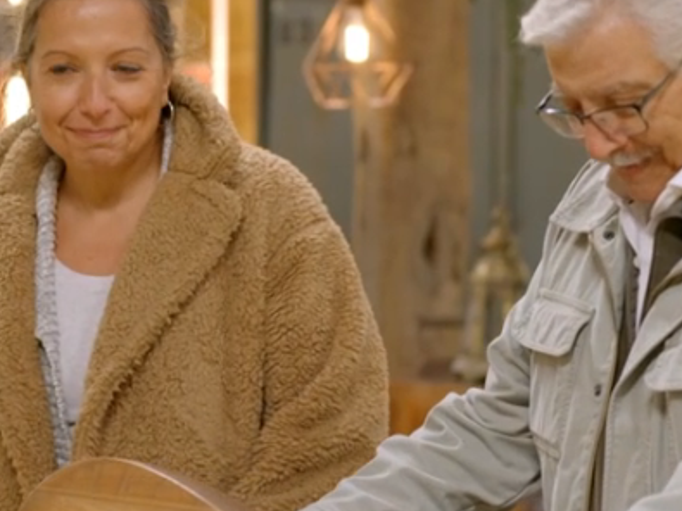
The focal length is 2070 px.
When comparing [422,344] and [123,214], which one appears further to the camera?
[422,344]

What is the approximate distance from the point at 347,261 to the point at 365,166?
2758 mm

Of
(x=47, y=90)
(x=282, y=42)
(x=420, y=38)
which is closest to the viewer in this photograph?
(x=47, y=90)

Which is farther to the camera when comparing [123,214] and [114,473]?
[123,214]

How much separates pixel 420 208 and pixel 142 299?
110 inches

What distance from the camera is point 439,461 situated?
2163 millimetres

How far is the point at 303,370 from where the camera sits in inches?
94.0

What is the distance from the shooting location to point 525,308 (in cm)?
215

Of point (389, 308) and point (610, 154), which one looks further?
point (389, 308)

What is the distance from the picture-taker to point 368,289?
5.17 meters

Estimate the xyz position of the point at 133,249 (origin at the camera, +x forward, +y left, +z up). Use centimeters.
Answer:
(240, 24, 1)

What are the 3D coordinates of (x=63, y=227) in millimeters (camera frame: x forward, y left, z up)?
(2493, 331, 34)

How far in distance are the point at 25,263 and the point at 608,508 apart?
2.68ft

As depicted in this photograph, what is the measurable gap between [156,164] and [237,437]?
341 mm

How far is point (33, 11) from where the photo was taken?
92.9 inches

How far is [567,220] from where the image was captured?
2116 millimetres

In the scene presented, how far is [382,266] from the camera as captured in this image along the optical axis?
516 cm

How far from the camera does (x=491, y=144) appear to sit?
6084 mm

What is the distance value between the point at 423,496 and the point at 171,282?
0.42m

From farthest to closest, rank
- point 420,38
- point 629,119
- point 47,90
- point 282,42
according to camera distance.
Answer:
point 282,42 → point 420,38 → point 47,90 → point 629,119

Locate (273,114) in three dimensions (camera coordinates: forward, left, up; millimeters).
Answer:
(6555, 212, 444)

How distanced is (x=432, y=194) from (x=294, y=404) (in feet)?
9.12

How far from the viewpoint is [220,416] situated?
7.84 feet
